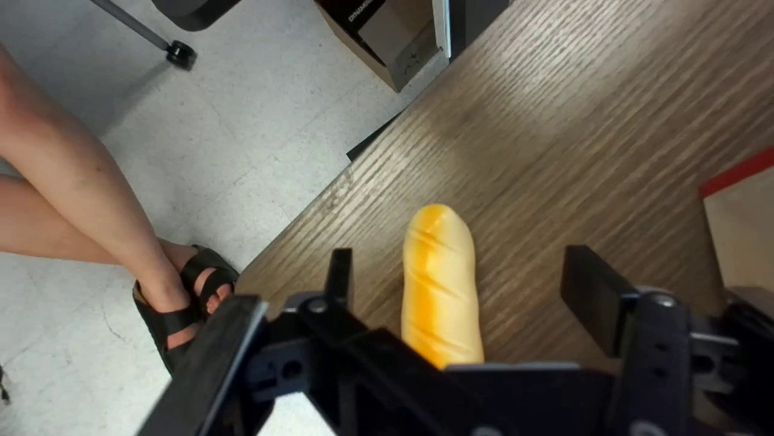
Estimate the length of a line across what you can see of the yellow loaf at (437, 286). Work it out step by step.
Physical span ≈ 2.9 cm
Edge pixels: (404, 289), (474, 283)
Apparent span = √((474 - 404)² + (289 - 283)²) = 70 px
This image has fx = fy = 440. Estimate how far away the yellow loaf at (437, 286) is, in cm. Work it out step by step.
Depth = focal length · physical span / apparent span = 440 · 2.9 / 70 = 18.2 cm
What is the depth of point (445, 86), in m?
0.209
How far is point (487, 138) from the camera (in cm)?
20.4
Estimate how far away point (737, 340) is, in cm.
11.0
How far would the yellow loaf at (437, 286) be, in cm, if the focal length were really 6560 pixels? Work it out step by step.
Depth = focal length · physical span / apparent span = 6560 · 2.9 / 70 = 271.8 cm
